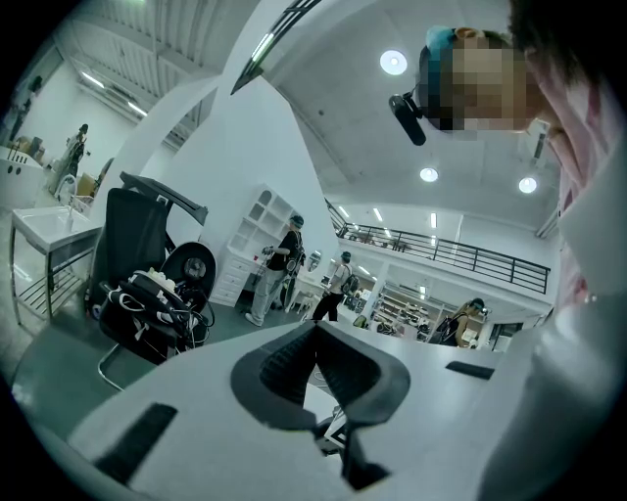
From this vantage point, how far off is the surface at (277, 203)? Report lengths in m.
Approximately 2.462 metres.

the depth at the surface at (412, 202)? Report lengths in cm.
Approximately 491.6 centimetres.

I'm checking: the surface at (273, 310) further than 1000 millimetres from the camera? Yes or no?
Yes.

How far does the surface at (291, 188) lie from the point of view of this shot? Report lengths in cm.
Approximately 265.6 centimetres.

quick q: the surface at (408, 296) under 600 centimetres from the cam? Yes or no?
Yes.

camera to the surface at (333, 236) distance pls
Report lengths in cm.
Approximately 386.7 centimetres.

